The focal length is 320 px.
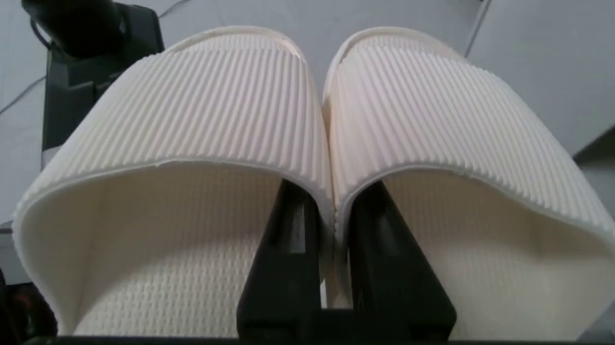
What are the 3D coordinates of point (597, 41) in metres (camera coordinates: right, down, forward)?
(0.376, -0.170, 0.420)

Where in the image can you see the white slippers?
(189,123)

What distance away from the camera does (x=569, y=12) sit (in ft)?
1.444

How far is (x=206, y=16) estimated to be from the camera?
106.3cm

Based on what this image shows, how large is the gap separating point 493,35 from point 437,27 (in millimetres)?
315

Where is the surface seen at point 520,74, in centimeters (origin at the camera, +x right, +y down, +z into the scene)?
(36.6, -16.9, 55.4)

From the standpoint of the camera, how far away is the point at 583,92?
0.460 meters

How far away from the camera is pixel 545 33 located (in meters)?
0.483

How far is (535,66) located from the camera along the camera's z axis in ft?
1.709

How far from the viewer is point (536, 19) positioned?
1.602 feet

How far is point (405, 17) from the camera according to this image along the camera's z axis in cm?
89.5

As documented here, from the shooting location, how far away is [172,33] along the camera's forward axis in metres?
1.071

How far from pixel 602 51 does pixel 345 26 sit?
0.624 m

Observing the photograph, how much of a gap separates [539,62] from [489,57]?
0.110m

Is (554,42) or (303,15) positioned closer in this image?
(554,42)
